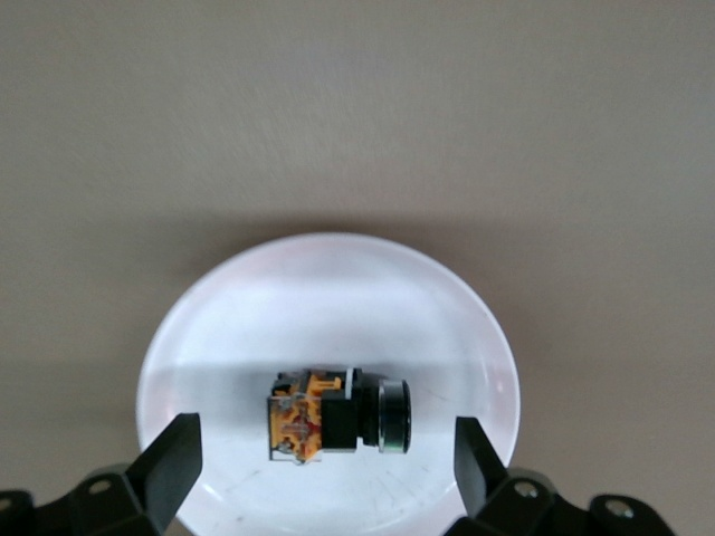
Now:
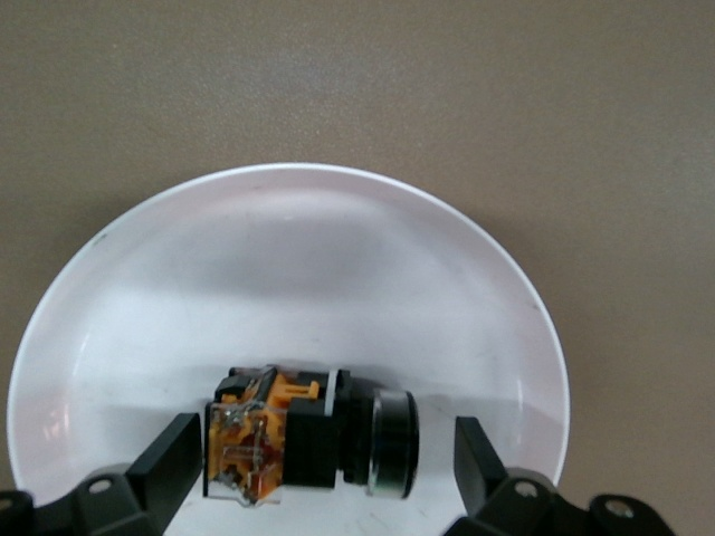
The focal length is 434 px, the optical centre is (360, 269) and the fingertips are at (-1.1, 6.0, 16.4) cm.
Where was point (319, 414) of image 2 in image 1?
[342, 398]
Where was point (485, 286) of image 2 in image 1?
[450, 300]
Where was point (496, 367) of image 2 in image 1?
[464, 356]
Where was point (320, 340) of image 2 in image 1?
[338, 347]
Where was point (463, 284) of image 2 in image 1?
[435, 300]
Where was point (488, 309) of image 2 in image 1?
[454, 316]
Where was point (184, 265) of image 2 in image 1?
[242, 304]
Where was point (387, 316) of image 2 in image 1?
[384, 327]
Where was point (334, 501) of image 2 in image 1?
[358, 458]
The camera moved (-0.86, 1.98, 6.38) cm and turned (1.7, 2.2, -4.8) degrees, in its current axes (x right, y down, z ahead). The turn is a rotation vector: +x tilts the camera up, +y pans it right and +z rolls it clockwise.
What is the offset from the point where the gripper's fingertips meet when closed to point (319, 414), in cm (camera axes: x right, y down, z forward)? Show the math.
Match in image 1: (342, 398)
Lens distortion: small
Corrected for the turn = (342, 398) rotated by (-1.7, -2.2, 4.8) degrees = (314, 410)
Parallax in x = 314 - 319 = -5 px, too small to triangulate
Depth ≈ 13.6 cm
Right of the camera = (x - centre x) × depth / focal length = (319 - 360) × 13.6 / 434 = -1.3 cm
Down from the camera = (y - centre y) × depth / focal length = (414 - 269) × 13.6 / 434 = 4.5 cm
Offset = (right, down, depth) - fingertips = (-1.3, 4.5, 13.6) - (-1.1, 6.0, 16.4) = (-0.2, -1.5, -2.8) cm
Between the fingers? maybe
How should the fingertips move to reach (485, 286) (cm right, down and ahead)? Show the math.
Match in image 1: (450, 300)
Lens distortion: small
Corrected for the turn = (450, 300) rotated by (-1.7, -2.2, 4.8) degrees = (430, 319)
Parallax in x = 430 - 485 = -55 px
Pixels from centre = 430 - 360 = 70 px
Depth = (focal length × move right - pixels from centre × move ahead) / parallax = (434 × (-0.86) - 70 × 6.38) / (-55) = (-373.24 - 446.6) / (-55) = -819.84 / (-55) = 14.9 cm
Right of the camera = (x - centre x) × depth / focal length = (485 - 360) × 14.9 / 434 = 4.3 cm
Down from the camera = (y - centre y) × depth / focal length = (286 - 269) × 14.9 / 434 = 0.6 cm
Offset = (right, down, depth) - fingertips = (4.3, 0.6, 14.9) - (-1.1, 6.0, 16.4) = (5.4, -5.4, -1.5) cm
Between the fingers? no
